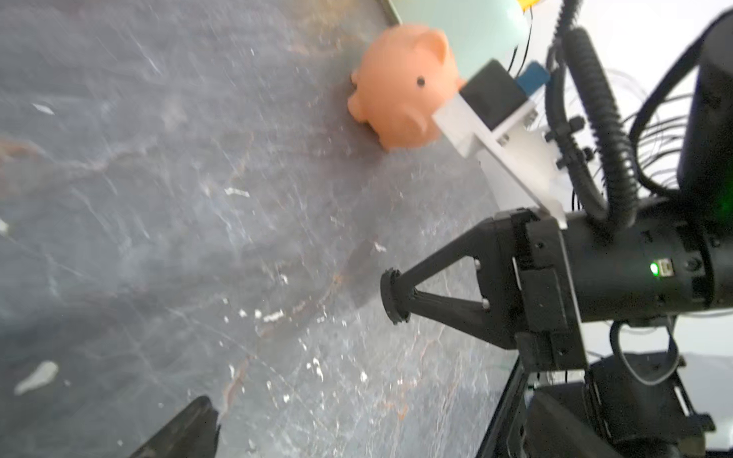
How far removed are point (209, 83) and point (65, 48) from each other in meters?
0.073

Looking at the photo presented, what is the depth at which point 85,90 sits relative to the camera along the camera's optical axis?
161 mm

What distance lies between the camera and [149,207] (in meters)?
0.166

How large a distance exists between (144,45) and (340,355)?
21.3 centimetres

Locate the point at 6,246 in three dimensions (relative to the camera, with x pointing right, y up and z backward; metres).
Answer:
(-0.132, -0.006, -0.125)

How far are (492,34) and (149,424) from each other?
54.3cm

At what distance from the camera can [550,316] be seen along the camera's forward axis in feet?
0.493

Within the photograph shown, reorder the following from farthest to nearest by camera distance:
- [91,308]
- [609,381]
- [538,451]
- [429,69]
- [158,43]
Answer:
1. [609,381]
2. [429,69]
3. [158,43]
4. [91,308]
5. [538,451]

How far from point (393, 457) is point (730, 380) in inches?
11.43

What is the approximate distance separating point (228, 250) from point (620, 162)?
18.9 centimetres

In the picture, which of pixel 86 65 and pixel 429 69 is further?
pixel 429 69

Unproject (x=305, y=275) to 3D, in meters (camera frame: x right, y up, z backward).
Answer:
(-0.040, -0.029, -0.226)

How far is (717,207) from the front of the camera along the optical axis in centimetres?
13.2

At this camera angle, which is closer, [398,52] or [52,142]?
[52,142]

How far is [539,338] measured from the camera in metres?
0.159

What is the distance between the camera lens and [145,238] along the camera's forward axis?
0.526 feet

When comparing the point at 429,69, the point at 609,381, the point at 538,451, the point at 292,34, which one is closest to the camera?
the point at 538,451

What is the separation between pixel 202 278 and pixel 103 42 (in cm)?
12.9

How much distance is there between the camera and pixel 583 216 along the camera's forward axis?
0.172 metres

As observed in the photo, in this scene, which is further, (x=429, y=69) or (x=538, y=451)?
(x=429, y=69)

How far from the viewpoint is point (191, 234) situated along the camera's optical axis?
0.584 feet

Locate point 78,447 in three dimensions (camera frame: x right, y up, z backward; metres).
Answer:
(-0.102, -0.072, -0.123)

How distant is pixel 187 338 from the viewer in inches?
6.33
